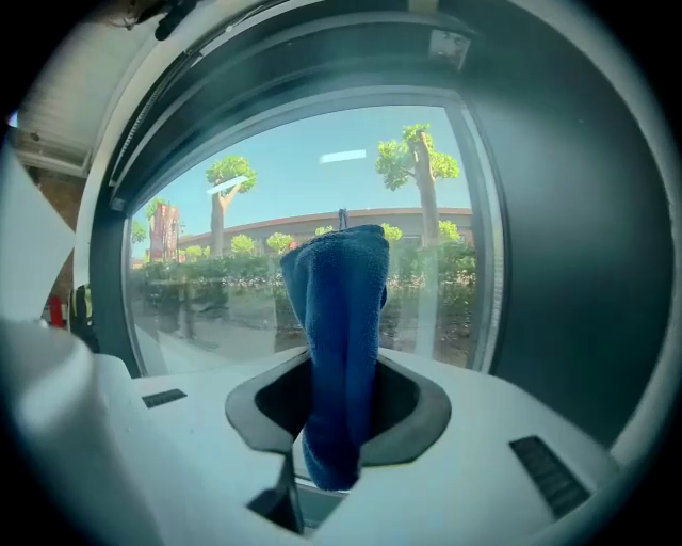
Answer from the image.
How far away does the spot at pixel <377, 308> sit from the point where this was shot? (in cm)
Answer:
7.9
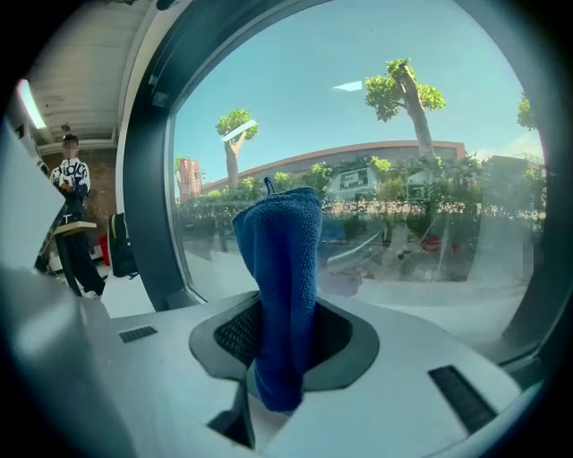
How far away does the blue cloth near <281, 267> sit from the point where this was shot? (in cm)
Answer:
7.7
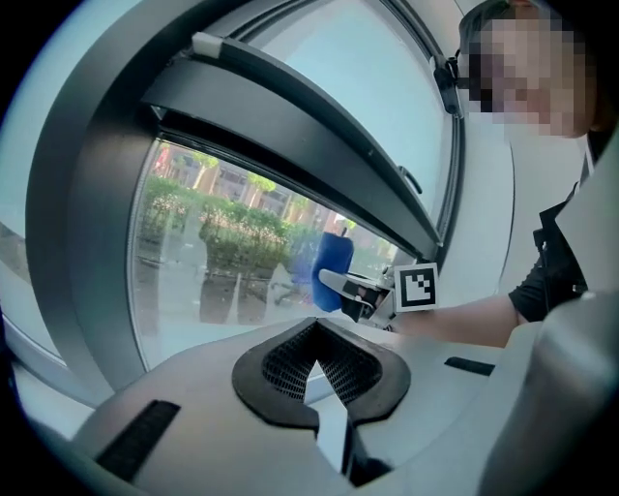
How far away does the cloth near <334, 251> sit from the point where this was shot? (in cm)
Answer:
25.8
